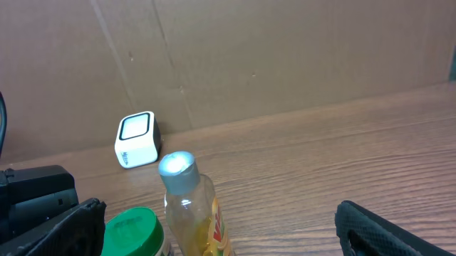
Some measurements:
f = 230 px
Prompt: If the end effector travels 0.049 metres straight along where it's pointed, does it stop short of the silver cap?
Response: yes

Prompt: For alignment with the silver cap, is a rightward move of the end effector required?
Response: no

